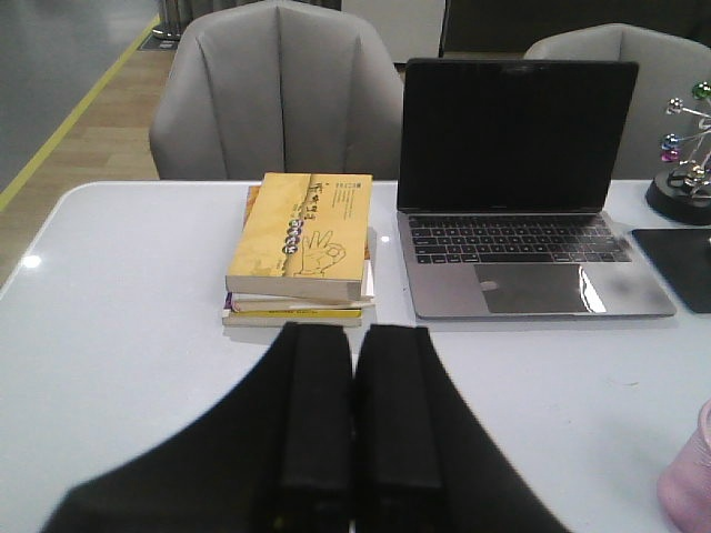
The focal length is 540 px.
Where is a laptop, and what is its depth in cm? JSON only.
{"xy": [512, 139], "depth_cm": 73.0}
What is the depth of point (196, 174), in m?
1.021
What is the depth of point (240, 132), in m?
1.055
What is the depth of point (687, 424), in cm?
52.1
